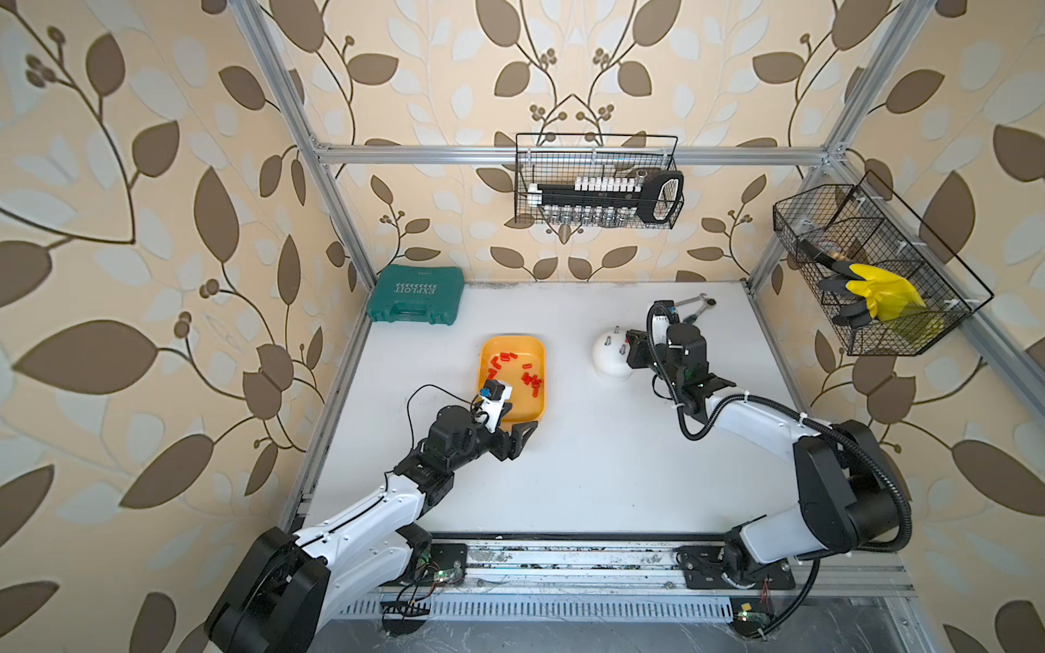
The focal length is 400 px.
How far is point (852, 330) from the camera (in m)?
0.641
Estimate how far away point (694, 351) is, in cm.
67.7
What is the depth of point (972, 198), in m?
0.640
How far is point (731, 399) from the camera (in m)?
0.602
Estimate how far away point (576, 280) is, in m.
1.260
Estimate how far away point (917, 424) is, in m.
0.735
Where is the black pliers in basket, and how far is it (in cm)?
(855, 312), 65.0 cm
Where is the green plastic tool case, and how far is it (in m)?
(435, 295), 1.140 m
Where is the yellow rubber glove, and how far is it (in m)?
(886, 295), 0.699 m
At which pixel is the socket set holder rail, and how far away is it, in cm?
(653, 196), 85.3 cm
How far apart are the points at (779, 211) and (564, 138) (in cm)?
49.8
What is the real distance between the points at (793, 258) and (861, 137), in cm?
32.8
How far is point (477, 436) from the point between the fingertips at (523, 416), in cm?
13.2
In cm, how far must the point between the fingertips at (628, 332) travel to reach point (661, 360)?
14.5
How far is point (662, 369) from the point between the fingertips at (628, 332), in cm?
16.4
